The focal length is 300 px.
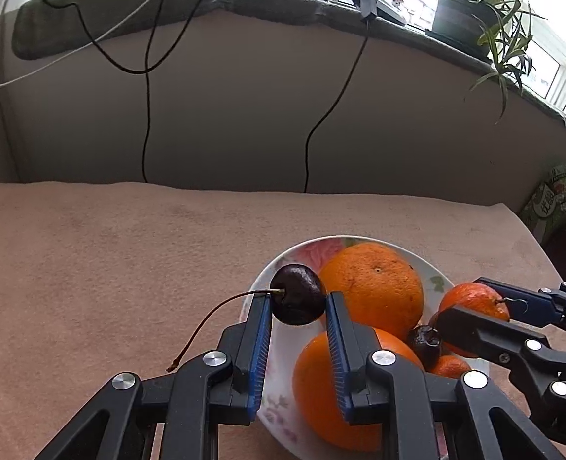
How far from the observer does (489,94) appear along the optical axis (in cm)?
40.3

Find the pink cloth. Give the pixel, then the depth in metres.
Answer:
[83, 265], 0.199 metres

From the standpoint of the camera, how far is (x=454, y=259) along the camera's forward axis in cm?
28.8

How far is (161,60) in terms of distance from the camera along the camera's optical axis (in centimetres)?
28.0

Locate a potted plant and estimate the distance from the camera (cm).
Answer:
(477, 9), 31.5 cm

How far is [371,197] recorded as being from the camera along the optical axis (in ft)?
1.10

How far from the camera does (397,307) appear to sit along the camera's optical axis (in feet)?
0.53

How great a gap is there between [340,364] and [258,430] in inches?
4.27

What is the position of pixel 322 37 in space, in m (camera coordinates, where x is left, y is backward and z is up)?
(-0.047, -0.321, 0.240)

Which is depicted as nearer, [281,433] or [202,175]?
[281,433]

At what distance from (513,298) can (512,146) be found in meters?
0.57

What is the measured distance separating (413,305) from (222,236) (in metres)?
0.16

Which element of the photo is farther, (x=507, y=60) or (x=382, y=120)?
(x=382, y=120)

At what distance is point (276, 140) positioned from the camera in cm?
40.8

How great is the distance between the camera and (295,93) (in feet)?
1.20

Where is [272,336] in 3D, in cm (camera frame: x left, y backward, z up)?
(0.7, -17.7, -6.5)

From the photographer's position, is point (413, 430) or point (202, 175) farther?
point (202, 175)

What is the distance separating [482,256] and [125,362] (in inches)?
14.39

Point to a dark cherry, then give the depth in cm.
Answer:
[299,295], 11.6 cm

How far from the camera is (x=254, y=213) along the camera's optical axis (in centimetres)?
28.0
